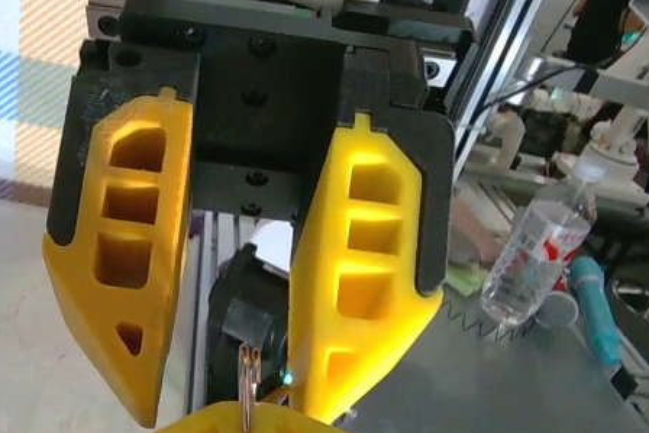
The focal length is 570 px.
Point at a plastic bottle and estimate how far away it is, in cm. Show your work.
Position in the image: (561, 213)
Edge pixels: (493, 316), (594, 164)
Span in pixels = √((594 - 493)² + (316 - 164)²) = 182 px
True span ≈ 22.3 cm
Distance from the camera = focal length · true span / span in pixels = 570 · 22.3 / 182 = 69.8 cm
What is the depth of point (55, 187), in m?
0.12
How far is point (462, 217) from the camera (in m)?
0.89
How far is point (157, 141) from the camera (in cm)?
12.3
